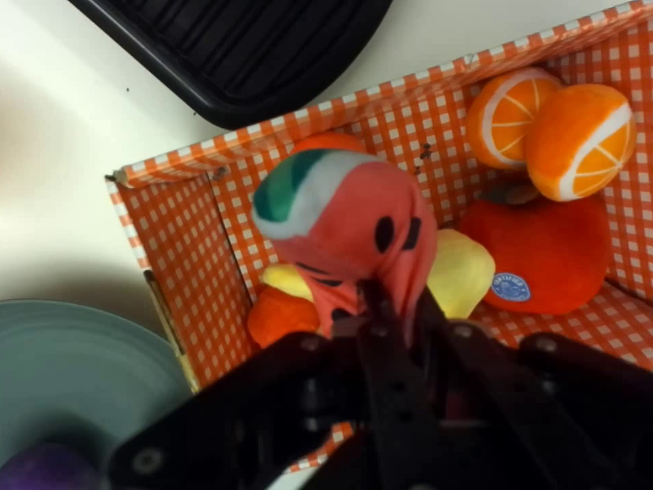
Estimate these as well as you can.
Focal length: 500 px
I'd like the distance from the camera to the spot at [109, 361]. (Unit: cm)
Answer: 34.2
Which object lies further away from the lens, the spot at [261, 48] or the spot at [440, 335]?
Answer: spot at [261, 48]
Guess how far the spot at [240, 290] is from the lens. (Unit: cm)
Answer: 31.3
